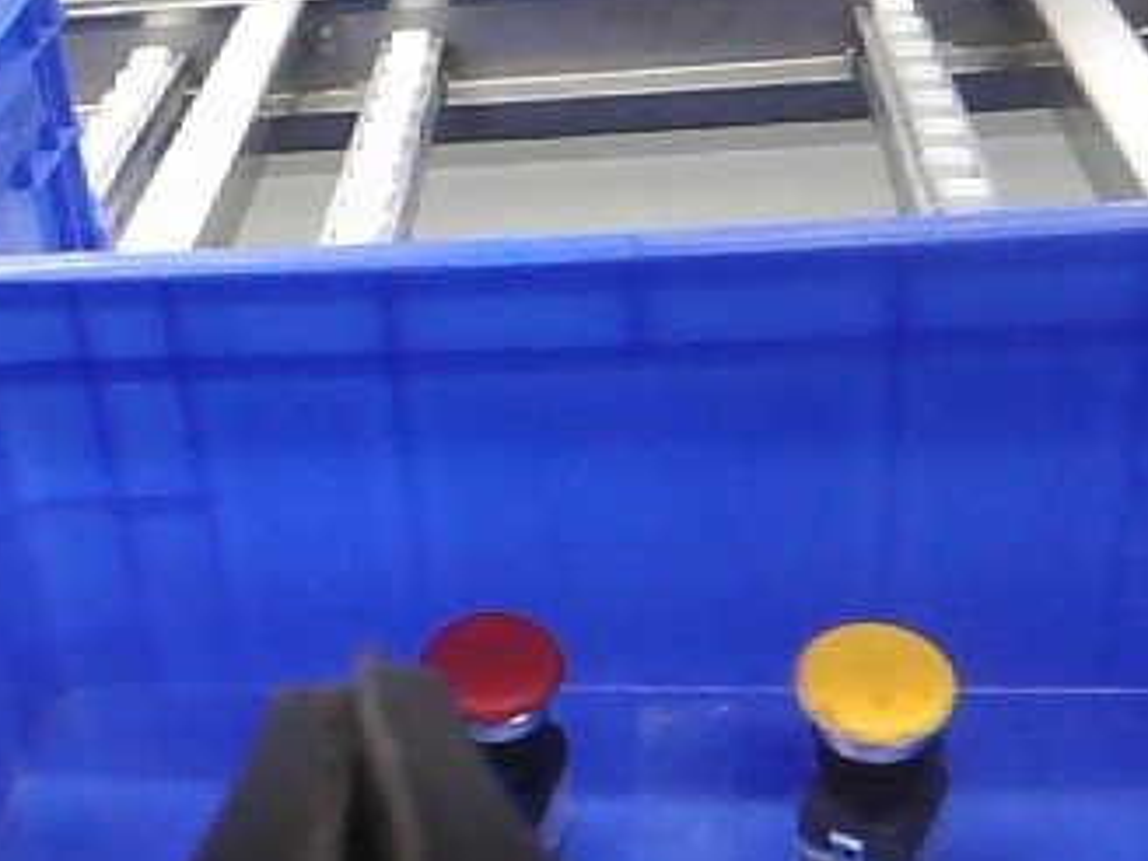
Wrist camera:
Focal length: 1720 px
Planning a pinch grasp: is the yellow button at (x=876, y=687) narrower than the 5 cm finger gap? yep
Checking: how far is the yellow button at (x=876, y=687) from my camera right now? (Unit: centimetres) 43.6
